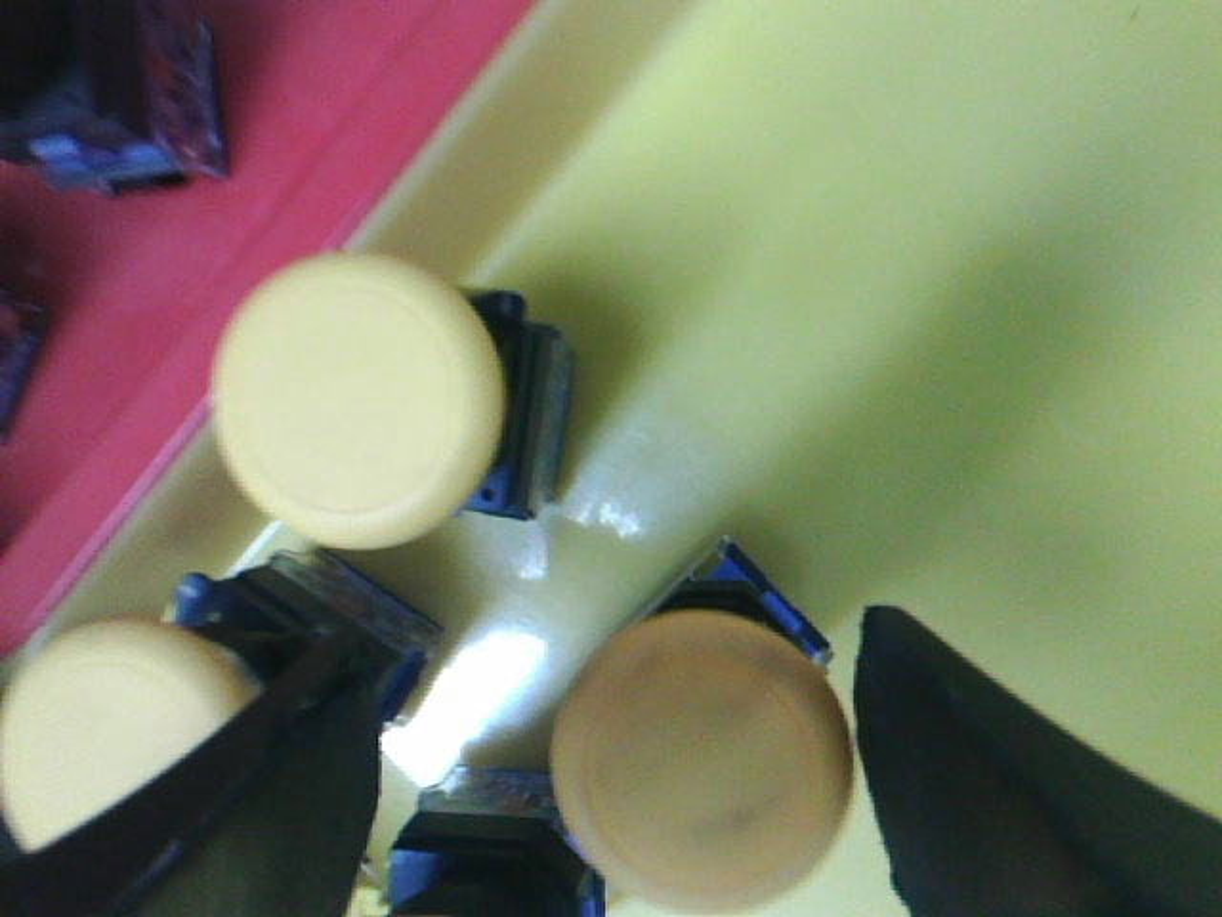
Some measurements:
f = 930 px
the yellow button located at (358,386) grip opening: 4.0 cm
